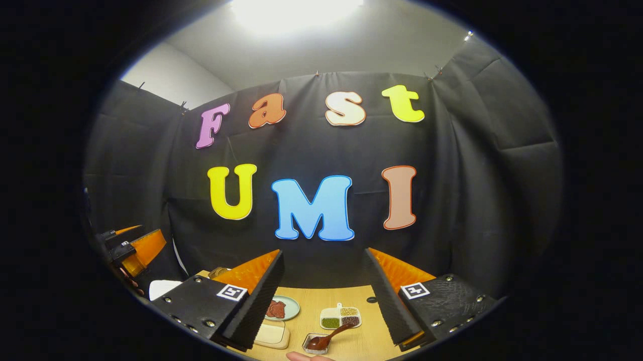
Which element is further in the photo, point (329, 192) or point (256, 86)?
point (256, 86)

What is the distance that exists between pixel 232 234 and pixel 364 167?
719mm

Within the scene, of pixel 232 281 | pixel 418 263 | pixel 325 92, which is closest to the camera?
pixel 232 281

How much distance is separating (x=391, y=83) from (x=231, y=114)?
93.1cm

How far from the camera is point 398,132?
0.637 metres

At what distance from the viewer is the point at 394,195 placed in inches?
23.93

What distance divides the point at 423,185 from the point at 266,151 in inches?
28.58

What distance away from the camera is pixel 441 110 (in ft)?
1.973

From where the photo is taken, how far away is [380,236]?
0.609 m

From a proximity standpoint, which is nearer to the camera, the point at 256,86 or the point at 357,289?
the point at 357,289

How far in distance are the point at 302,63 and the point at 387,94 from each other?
133.0 centimetres

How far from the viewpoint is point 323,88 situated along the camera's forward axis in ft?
2.361

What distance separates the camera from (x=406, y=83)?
668 mm

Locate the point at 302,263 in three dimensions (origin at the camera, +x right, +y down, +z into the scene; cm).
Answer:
(-9.2, 40.8, 63.7)

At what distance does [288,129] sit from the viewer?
27.42 inches

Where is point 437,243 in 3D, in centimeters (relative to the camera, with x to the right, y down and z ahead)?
(55.0, 32.6, 57.5)

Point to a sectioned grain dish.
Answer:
(340,317)

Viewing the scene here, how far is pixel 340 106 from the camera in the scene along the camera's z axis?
687mm

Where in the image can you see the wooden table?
[361, 346]
